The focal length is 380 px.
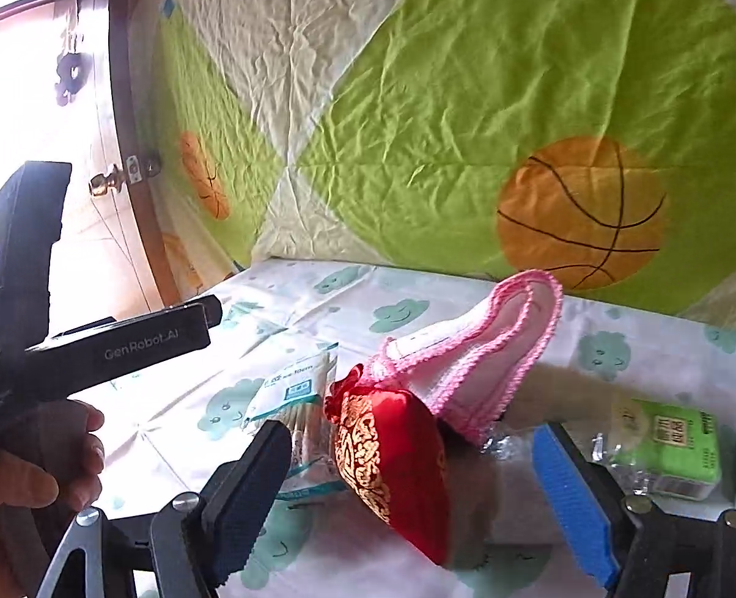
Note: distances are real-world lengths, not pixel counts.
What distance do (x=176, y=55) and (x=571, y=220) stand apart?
61.6 centimetres

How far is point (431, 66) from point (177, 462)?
1.179 ft

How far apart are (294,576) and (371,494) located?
0.214 ft

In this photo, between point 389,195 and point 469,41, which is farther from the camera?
point 389,195

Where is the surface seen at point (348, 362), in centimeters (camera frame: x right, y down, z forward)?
(-1.6, 5.0, 29.5)

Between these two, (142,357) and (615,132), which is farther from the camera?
(615,132)

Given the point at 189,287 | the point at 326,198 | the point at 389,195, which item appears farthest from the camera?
the point at 189,287

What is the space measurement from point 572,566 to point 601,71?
305 mm

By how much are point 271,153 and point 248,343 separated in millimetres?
241

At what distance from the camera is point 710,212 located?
7.59 inches

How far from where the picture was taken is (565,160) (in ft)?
0.807

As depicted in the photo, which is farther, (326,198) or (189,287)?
(189,287)

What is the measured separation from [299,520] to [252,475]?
11.3cm

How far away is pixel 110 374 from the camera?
0.122 m

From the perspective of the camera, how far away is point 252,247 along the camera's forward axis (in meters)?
0.593

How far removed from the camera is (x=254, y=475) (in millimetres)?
84

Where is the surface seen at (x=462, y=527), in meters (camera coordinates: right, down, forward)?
(0.043, 0.108, 0.150)

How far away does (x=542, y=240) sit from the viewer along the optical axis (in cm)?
29.7

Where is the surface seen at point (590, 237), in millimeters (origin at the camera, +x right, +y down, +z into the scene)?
(182, -55, 269)

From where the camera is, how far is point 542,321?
0.569ft

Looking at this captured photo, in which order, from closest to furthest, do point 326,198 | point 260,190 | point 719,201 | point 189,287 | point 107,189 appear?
point 719,201, point 326,198, point 260,190, point 107,189, point 189,287

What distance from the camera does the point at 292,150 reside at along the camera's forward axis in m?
0.410

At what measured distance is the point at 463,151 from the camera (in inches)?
11.56
